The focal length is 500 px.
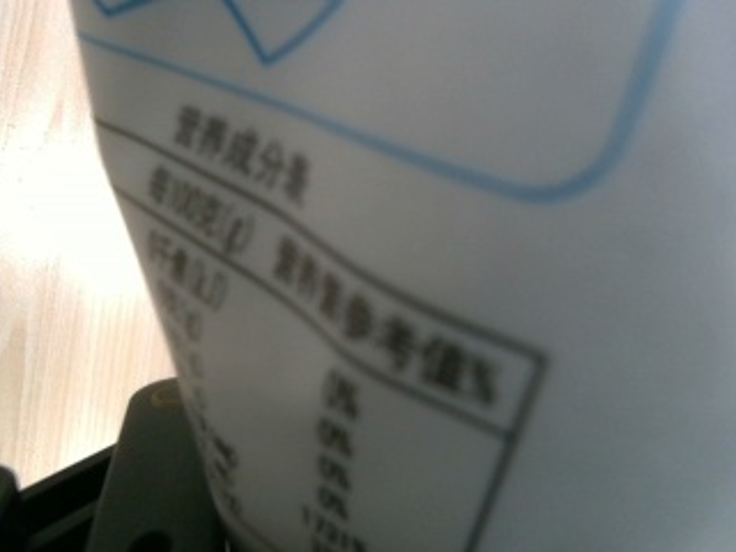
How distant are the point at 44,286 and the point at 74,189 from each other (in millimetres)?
41

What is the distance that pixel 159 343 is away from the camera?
11.41 inches

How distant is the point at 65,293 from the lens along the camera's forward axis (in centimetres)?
19.4

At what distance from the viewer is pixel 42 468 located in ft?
0.62

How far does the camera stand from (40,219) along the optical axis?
0.577 feet

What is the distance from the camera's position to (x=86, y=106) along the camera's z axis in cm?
19.6

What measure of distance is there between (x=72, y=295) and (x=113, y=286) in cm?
3.2

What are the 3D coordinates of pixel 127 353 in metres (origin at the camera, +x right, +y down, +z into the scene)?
(-0.124, 0.040, 0.251)

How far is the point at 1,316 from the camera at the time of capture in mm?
160

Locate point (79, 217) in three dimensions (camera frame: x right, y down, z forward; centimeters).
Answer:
(-11.8, -2.4, 19.9)

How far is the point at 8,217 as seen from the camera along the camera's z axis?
0.524 feet

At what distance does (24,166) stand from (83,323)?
0.240 ft

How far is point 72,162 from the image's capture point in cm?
19.1

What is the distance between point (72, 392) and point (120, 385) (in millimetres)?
42

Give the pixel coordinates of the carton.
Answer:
[502, 231]
